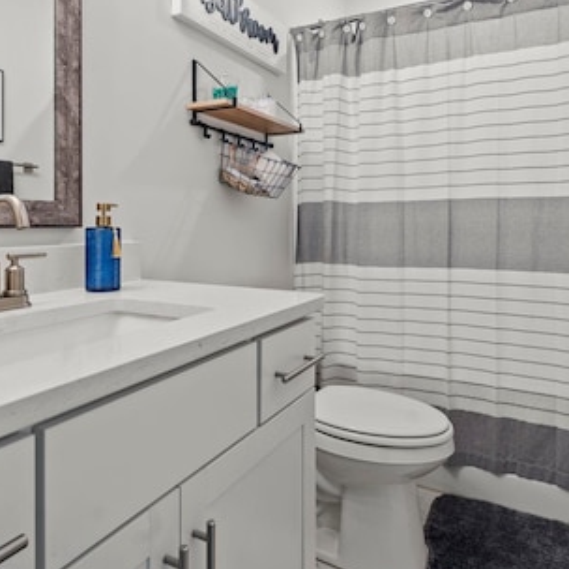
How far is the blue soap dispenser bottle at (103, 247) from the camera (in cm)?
124.7
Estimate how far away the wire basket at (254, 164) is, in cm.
189.3
